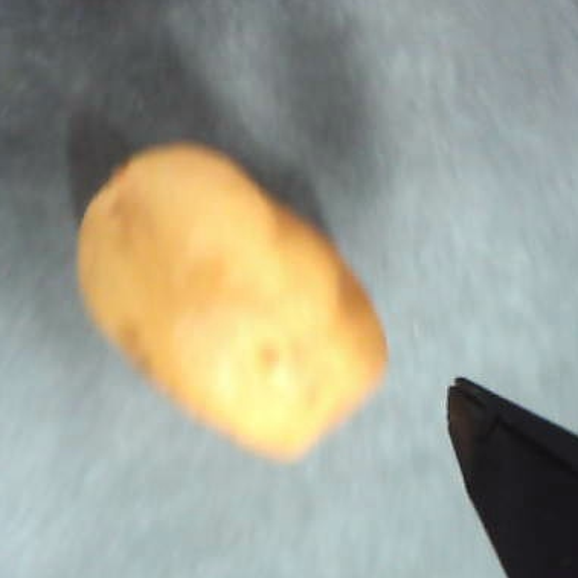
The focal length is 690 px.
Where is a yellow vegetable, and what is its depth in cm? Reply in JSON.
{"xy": [238, 308], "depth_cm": 17.0}
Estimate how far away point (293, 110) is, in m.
0.228
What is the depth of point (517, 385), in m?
0.252
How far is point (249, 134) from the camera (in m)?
0.225
